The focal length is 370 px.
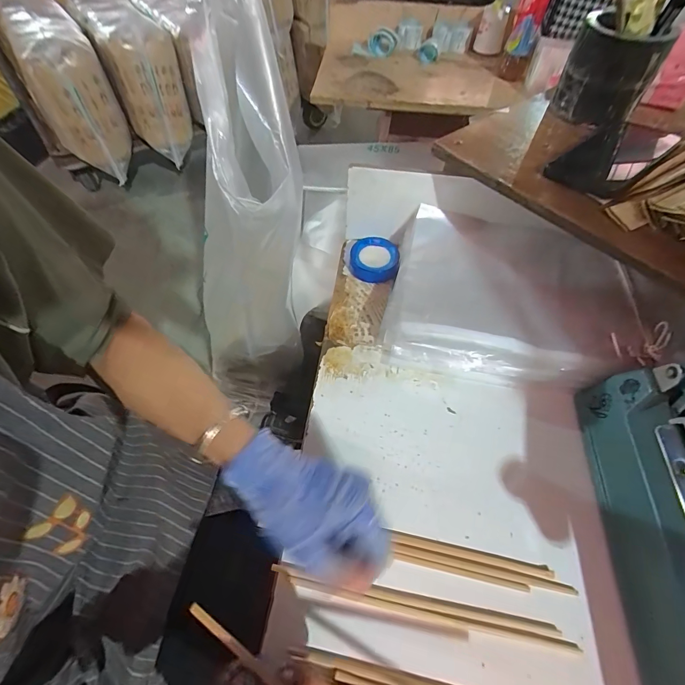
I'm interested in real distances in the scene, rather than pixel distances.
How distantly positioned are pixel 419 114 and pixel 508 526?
912mm

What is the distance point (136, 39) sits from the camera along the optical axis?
1108mm

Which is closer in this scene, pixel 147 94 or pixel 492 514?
pixel 492 514

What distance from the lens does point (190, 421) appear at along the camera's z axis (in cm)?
28.5

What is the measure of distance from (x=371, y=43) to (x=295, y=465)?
119.9 cm

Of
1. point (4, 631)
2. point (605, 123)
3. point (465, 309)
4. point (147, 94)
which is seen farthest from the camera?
point (147, 94)

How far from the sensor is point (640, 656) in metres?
0.301

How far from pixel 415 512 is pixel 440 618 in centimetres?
8.1

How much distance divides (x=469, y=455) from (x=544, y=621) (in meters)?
0.141

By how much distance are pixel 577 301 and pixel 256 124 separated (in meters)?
0.426

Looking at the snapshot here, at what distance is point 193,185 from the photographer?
4.826ft

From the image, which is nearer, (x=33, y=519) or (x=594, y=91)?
(x=33, y=519)

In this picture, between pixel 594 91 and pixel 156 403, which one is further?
pixel 594 91

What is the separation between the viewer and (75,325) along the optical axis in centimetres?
26.7

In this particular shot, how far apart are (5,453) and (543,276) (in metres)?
0.544

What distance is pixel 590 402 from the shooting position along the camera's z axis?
0.397m

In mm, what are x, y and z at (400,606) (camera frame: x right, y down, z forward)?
(48, 218, 305)

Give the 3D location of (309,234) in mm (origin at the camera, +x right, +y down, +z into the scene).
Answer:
(-73, -237, 807)

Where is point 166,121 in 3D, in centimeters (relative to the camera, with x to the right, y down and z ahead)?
(-58.3, -73.1, 121.8)

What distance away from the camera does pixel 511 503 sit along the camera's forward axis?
359mm

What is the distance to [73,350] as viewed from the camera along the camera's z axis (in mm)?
283

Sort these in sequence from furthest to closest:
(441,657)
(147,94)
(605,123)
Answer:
(147,94)
(605,123)
(441,657)

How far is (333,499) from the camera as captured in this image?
0.824ft
